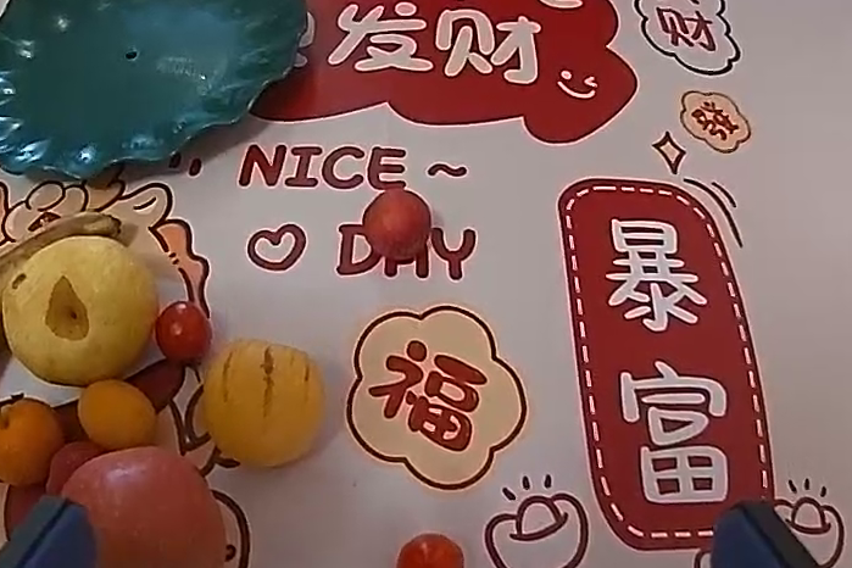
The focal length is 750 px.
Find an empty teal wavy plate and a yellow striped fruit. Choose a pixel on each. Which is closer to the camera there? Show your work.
Empty teal wavy plate: pixel (132, 53), depth ≈ 45.9 cm
Yellow striped fruit: pixel (263, 401), depth ≈ 28.0 cm
Depths: 28.0 < 45.9
Closer to the camera: yellow striped fruit
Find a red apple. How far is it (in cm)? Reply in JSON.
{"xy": [145, 527], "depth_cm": 24.2}
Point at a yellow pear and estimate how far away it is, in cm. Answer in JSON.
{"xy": [79, 308], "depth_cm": 30.8}
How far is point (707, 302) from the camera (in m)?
0.370
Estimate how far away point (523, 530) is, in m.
0.304
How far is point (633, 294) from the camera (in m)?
0.372
